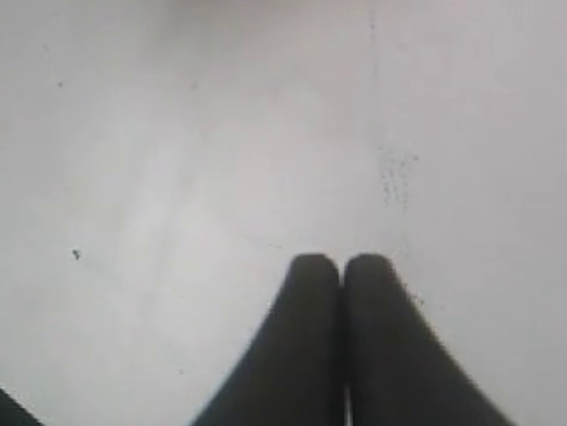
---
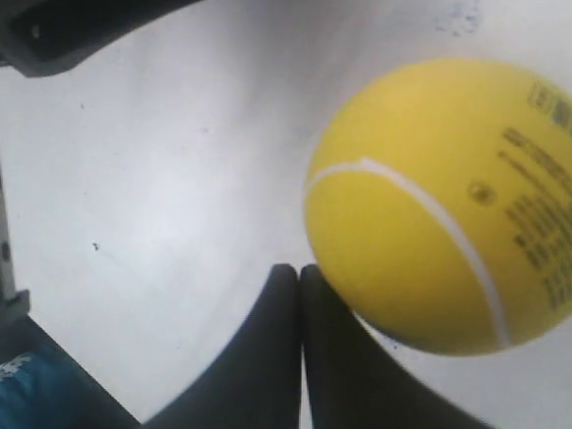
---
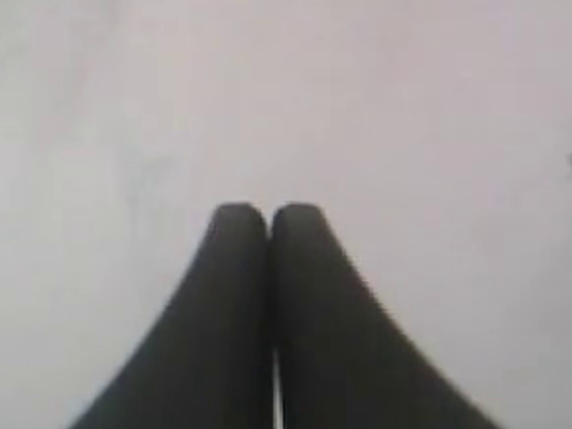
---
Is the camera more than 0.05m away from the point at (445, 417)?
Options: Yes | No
Yes

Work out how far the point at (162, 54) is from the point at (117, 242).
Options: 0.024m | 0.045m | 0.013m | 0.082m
0.045m

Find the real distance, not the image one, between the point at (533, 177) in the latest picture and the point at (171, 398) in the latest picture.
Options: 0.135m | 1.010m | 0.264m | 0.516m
0.135m

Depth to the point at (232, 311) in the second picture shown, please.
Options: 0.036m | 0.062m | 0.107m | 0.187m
0.187m

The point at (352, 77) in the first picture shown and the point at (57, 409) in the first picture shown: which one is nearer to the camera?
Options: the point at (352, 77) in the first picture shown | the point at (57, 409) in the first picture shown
the point at (352, 77) in the first picture shown

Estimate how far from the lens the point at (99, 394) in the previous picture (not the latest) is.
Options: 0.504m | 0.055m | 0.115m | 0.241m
0.241m

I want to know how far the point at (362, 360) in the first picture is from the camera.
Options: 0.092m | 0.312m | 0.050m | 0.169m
0.092m

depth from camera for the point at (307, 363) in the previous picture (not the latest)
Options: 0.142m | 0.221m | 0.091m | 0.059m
0.091m

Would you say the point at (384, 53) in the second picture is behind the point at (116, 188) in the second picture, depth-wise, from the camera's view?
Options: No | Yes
No

